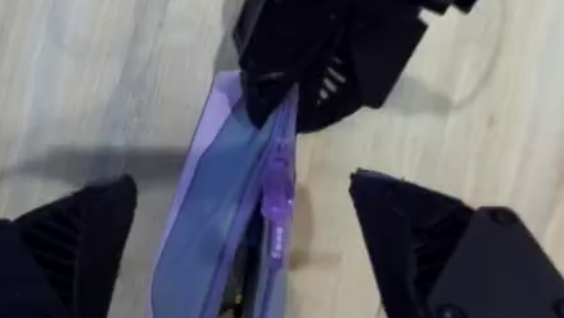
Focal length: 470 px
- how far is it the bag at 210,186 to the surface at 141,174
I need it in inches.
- 2.6 in
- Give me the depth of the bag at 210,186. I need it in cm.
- 30.0 cm
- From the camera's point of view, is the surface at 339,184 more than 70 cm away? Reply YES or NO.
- NO
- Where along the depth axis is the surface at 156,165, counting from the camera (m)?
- 0.339 m
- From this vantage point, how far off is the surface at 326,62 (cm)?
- 25.6 cm
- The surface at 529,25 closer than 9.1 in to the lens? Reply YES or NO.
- NO
